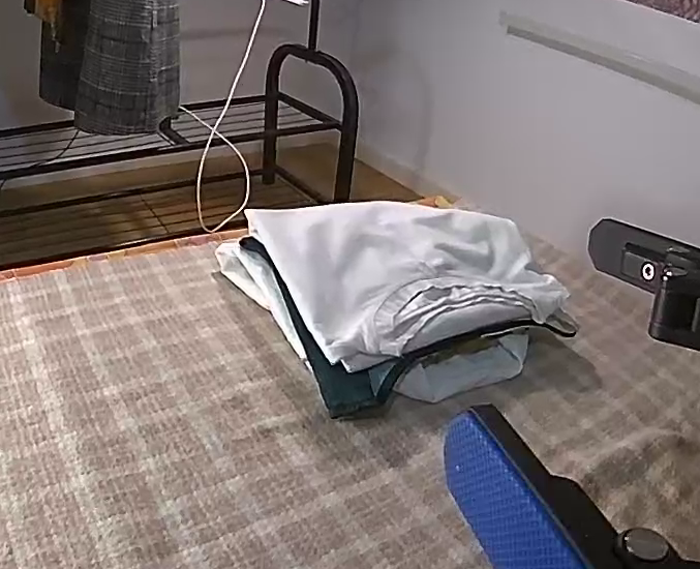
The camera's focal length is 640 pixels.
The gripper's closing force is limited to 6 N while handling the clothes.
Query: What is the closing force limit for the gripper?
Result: 6 N
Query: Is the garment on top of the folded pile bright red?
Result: No, the garment on top of the pile is white.
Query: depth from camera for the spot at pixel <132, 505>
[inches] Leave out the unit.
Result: 14.0
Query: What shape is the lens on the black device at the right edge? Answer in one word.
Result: Round
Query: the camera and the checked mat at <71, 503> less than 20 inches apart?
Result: yes
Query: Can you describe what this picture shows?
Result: A small stack of folded clothes lies on a checked cloth, with a dark metal rack behind it and a blue-padded gripper part in the foreground.
